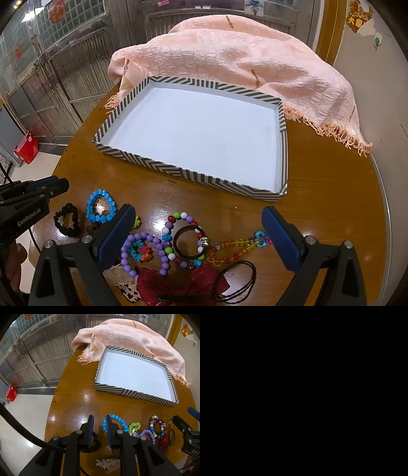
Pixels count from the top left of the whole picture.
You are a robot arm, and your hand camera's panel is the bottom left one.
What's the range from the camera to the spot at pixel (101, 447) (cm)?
Approximately 16.1 cm.
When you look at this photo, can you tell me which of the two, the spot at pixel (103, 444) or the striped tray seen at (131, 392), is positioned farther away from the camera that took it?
The farther one is the striped tray seen at (131, 392).
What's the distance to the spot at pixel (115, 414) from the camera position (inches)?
Approximately 7.8 in.
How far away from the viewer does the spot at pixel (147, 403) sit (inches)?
Around 8.5 in.
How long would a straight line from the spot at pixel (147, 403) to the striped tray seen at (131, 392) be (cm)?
The distance is about 7.8 cm.
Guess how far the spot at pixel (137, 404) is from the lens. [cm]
About 21.3 cm.
